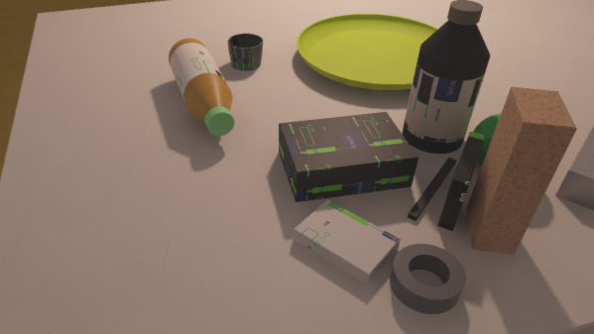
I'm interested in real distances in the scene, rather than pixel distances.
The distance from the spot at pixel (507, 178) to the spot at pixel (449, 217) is 7.5 cm.
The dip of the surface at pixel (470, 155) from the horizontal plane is 0°.
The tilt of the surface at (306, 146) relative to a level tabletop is 0°.
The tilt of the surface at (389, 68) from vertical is 90°.
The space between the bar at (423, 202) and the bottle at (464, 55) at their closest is 1.3 cm.
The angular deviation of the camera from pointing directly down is 51°.
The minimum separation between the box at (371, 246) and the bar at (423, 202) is 4.1 cm.
